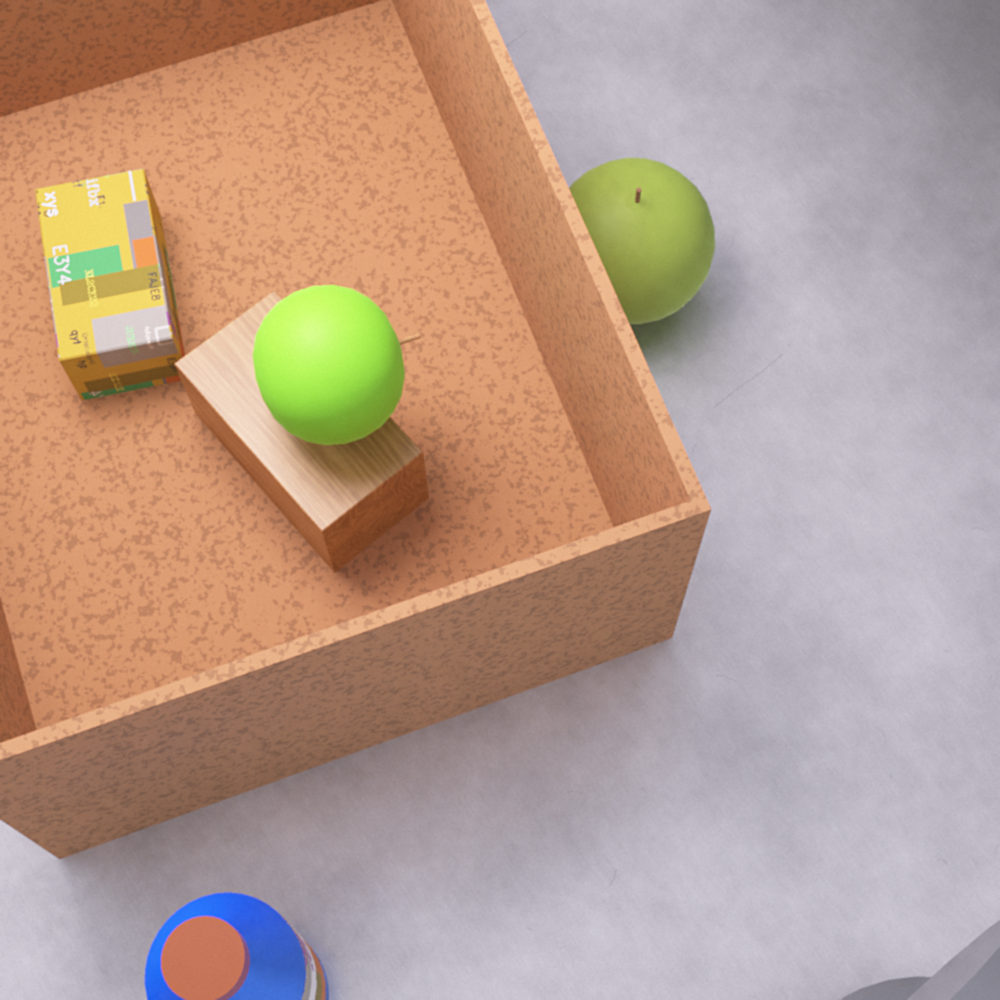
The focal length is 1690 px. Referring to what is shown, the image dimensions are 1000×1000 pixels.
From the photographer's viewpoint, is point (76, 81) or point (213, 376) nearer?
point (213, 376)

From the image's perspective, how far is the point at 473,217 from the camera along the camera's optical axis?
883 mm

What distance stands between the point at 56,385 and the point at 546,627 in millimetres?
301

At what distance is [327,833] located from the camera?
2.526 ft

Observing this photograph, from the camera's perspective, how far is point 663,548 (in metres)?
0.668

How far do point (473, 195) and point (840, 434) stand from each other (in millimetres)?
228

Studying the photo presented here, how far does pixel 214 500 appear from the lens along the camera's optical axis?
82.6 centimetres

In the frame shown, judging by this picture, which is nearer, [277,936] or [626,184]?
[277,936]

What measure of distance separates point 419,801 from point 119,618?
0.168 meters

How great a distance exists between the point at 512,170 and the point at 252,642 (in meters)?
0.251

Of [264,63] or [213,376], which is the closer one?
[213,376]

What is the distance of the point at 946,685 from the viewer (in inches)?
31.22

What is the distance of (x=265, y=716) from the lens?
68.0cm

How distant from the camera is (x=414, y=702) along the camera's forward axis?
742 millimetres

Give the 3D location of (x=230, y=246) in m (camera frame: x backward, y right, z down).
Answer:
(-0.878, -0.140, -0.132)

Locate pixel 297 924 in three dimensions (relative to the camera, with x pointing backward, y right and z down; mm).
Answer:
(-755, -90, 190)

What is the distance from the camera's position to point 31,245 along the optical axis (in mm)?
879
